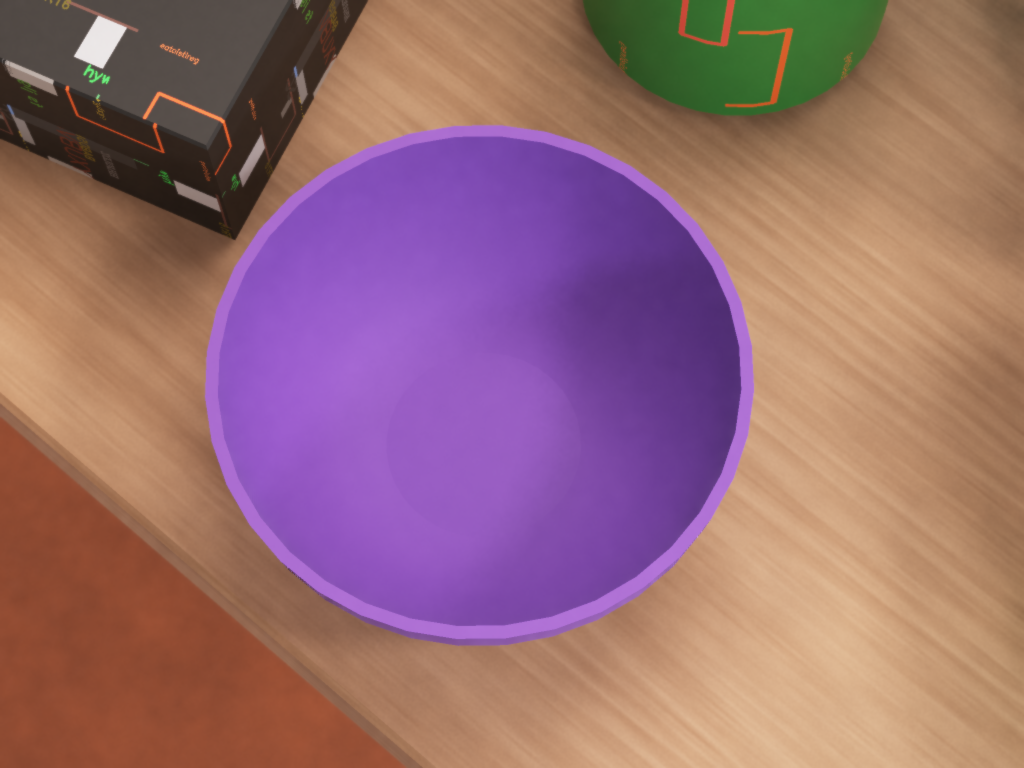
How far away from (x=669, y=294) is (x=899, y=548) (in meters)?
0.089

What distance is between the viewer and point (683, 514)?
53.5 cm

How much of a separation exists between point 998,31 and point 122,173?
0.246 m

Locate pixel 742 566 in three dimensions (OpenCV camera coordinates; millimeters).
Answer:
(59, 47, 565)

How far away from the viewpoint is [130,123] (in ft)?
1.813

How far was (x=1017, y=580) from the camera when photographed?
0.563 metres

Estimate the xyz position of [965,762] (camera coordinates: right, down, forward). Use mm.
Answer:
(112, 94, 547)

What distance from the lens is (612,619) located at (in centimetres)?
56.0

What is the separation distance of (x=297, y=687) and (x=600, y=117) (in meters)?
0.928

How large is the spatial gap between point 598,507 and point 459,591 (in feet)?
0.141

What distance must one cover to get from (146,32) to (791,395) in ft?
0.627

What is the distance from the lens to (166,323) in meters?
0.589

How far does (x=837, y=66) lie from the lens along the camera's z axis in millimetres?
595

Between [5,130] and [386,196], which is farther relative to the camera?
[5,130]

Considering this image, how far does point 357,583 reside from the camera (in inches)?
21.19

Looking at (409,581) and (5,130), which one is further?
(5,130)

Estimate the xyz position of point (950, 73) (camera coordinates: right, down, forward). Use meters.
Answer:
(0.122, -0.086, 0.614)

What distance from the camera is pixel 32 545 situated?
1515 millimetres

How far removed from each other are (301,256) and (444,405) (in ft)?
0.186

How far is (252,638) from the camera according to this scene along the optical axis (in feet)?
4.891

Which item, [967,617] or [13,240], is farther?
[13,240]
